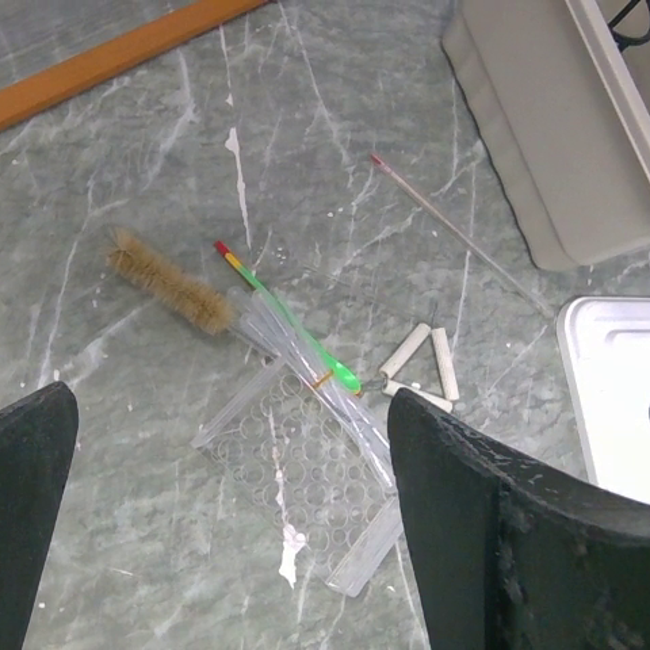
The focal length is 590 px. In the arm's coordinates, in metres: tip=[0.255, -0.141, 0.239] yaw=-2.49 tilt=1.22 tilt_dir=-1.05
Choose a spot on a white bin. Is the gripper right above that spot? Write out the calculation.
White bin: pixel (616, 159)
Going straight down, the gripper lands at: (121, 467)
Offset right in the image ≈ 0.296 m
Offset up in the image ≈ 0.202 m
Image right, in the arm's axes = (cos(yaw), sin(yaw)) = (cos(-2.49), sin(-2.49)) = (-0.795, -0.606)
Image up, in the arm's axes = (-sin(yaw), cos(yaw)) = (0.606, -0.795)
Move = offset right · image right + offset up · image up = 0.296 · (-0.795, -0.606) + 0.202 · (0.606, -0.795) = (-0.113, -0.340) m
Target = tip + move = (0.255, -0.141) + (-0.113, -0.340) = (0.142, -0.481) m
Length of the move = √((-0.113)² + (-0.340)²) = 0.358 m
Lined up (within 0.02 m)? 0.358 ≥ 0.02, so no
